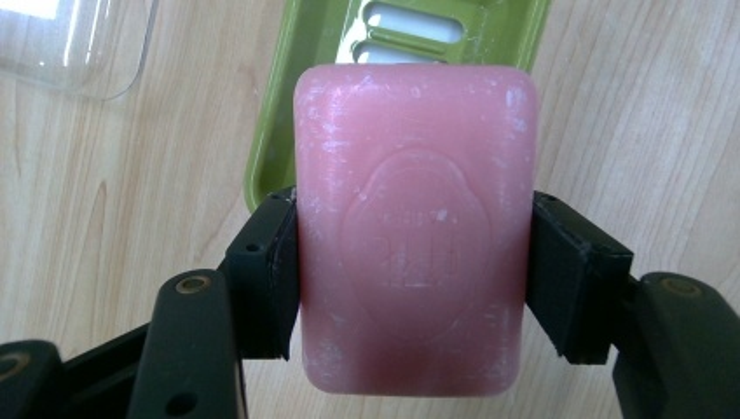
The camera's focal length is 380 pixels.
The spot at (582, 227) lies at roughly 7.6 cm from the camera.
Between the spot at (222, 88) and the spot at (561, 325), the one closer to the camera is the spot at (561, 325).
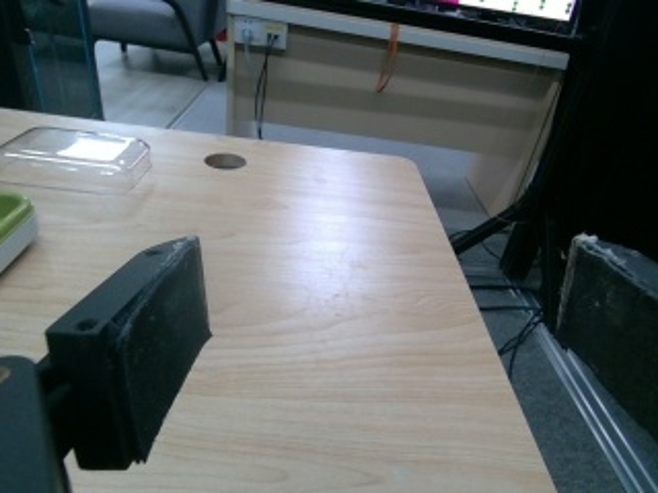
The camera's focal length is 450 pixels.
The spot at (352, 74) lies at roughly 151.9 cm from the camera.
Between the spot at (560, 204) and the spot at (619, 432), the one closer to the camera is the spot at (619, 432).
